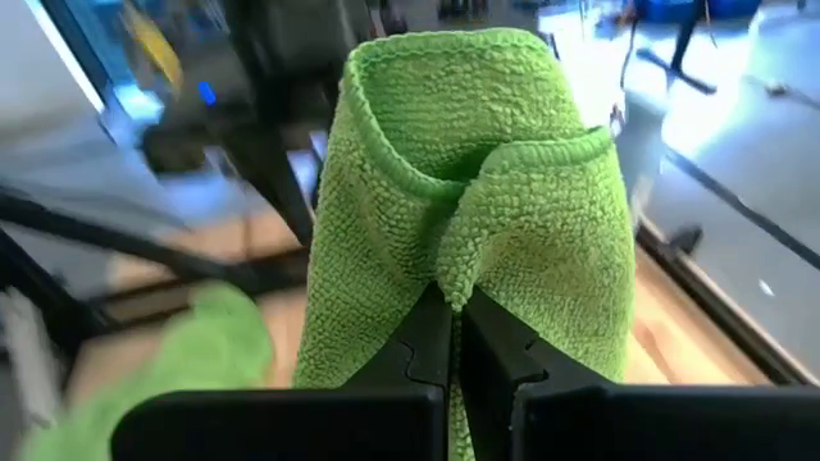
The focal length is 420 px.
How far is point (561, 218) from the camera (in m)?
0.100
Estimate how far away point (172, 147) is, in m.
0.218
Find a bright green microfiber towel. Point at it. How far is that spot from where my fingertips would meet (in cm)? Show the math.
Where the fingertips would meet: at (457, 303), depth ≈ 10.9 cm
Bright green microfiber towel: at (474, 204), depth ≈ 9.5 cm
Forward = object depth − fingertip depth = 9.5 − 10.9 = -1.4 cm
Right of the fingertips ≈ 0.3 cm
Down from the fingertips ≈ -2.5 cm
Total distance = √(forward² + right² + down²) = √((-1.4)² + 0.3² + (-2.5)²) = 2.9 cm
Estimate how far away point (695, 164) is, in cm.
213.4
